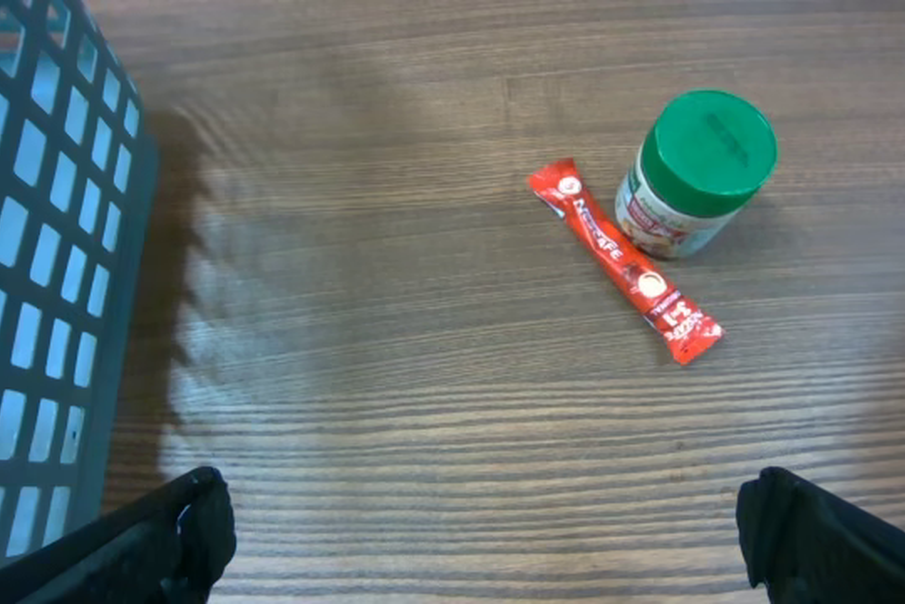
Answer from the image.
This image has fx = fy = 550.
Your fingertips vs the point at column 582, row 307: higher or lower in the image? lower
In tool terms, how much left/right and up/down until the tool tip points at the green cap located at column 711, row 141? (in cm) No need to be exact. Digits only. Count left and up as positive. (-11, +2)
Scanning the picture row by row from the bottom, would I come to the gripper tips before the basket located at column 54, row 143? yes
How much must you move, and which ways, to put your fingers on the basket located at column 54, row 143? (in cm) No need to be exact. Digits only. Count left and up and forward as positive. (+20, +3, +18)
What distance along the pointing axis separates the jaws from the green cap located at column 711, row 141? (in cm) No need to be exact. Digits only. 22
